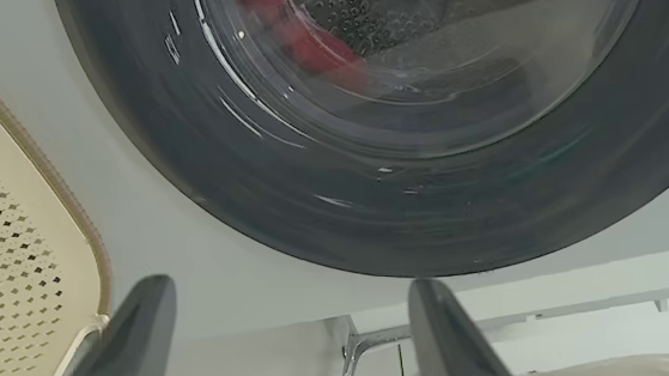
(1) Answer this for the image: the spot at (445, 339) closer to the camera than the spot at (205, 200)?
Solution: yes
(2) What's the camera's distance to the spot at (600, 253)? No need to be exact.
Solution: approx. 435 mm
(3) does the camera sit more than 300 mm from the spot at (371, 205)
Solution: yes
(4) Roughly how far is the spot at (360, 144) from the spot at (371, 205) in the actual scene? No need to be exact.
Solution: approx. 47 mm
